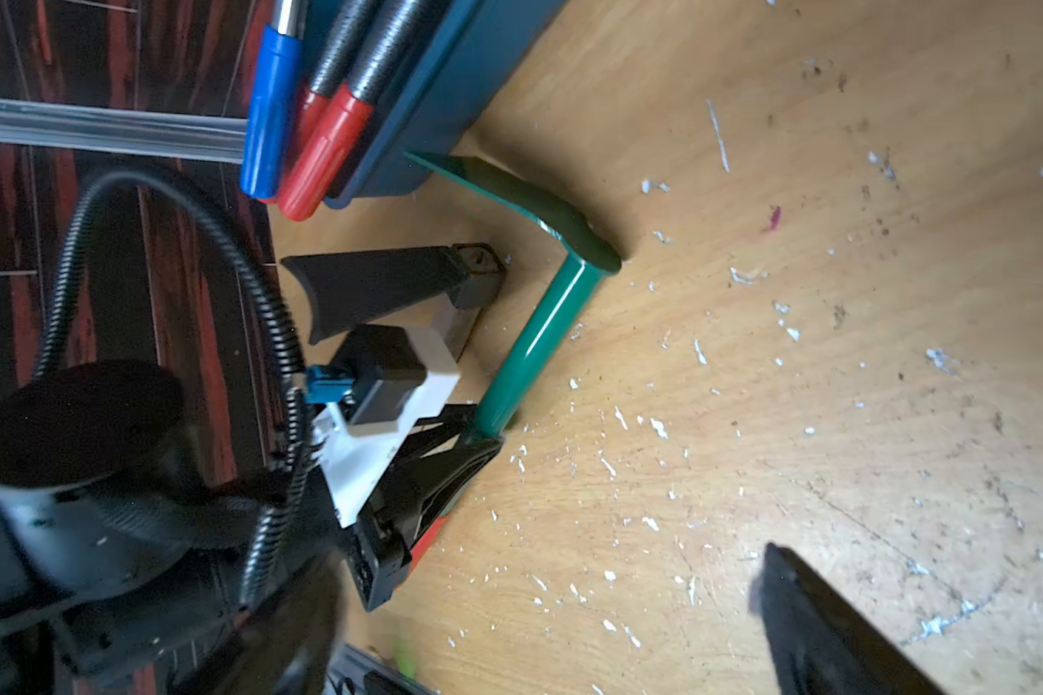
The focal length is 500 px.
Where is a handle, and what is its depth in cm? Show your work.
Pixel: (279, 55)
Endpoints: (256, 197), (283, 35)
Apparent size = √((283 - 256)² + (197 - 35)²) = 164 px
True size ≈ 10.6 cm
Distance = focal length · true size / apparent size = 500 · 10.6 / 164 = 32.3 cm
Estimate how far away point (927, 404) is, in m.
0.168
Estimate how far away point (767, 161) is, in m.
0.201
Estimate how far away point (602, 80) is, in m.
0.263
